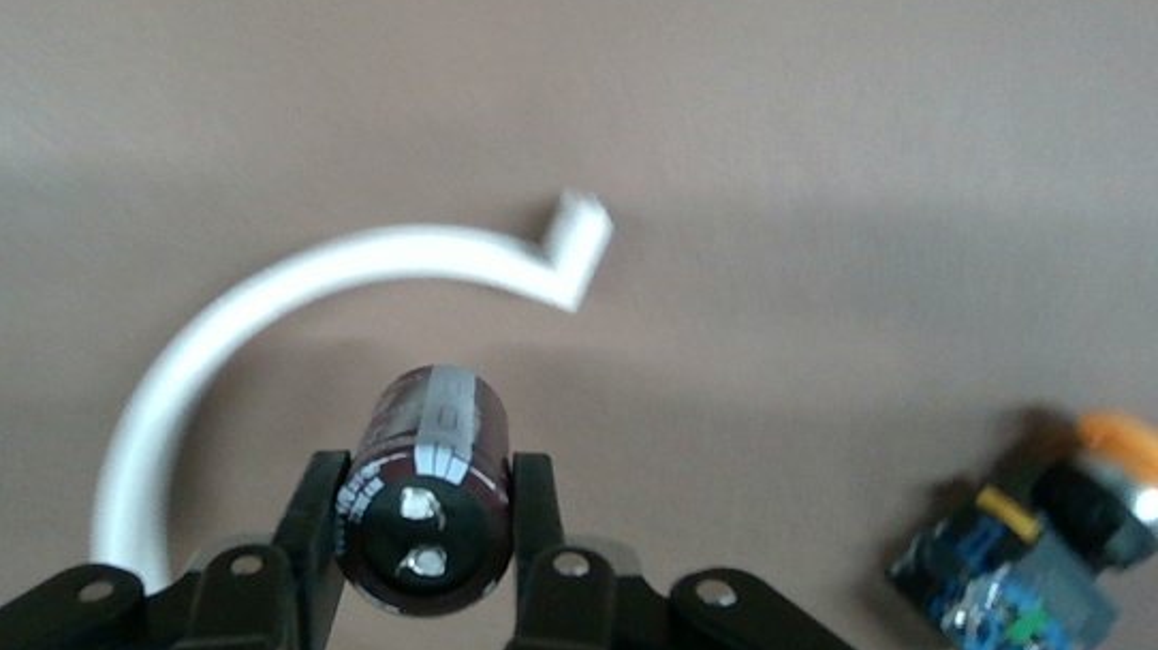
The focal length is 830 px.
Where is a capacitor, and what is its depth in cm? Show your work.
Location: (424, 507)
Edges: (340, 490), (507, 490)
Size in the image = 507 - 340 = 167 px
True size ≈ 2.7 cm
Depth = focal length * true size / size in the image = 830 * 2.7 / 167 = 13.4 cm
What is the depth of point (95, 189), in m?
0.220
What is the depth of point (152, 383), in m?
0.201
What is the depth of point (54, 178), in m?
0.219
